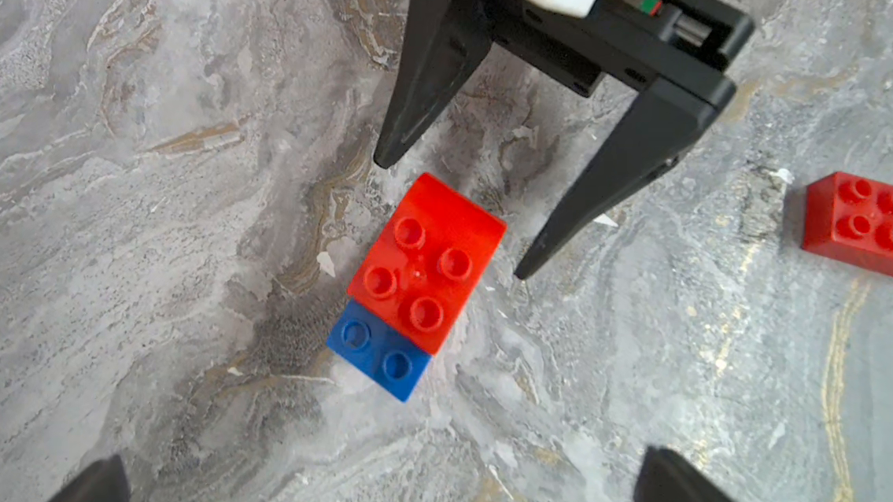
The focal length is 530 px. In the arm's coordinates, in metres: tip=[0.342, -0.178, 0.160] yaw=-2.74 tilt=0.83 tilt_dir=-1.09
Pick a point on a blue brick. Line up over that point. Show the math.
Blue brick: at (383, 354)
Spot straight below the gripper: (413, 424)
Offset right in the image ≈ -0.005 m
Offset up in the image ≈ 0.023 m
Image right, in the arm's axes = (cos(yaw), sin(yaw)) = (cos(-2.74), sin(-2.74)) = (-0.920, -0.391)
Image up, in the arm's axes = (-sin(yaw), cos(yaw)) = (0.391, -0.920)
Move = offset right × image right + offset up × image up = -0.005 × (-0.920, -0.391) + 0.023 × (0.391, -0.920) = (0.014, -0.019) m
Target = tip + move = (0.342, -0.178) + (0.014, -0.019) = (0.356, -0.197) m
Distance to move = √(0.014² + (-0.019)²) = 0.024 m
Lined up before the move (within 0.02 m)? 0.024 ≥ 0.02, so no
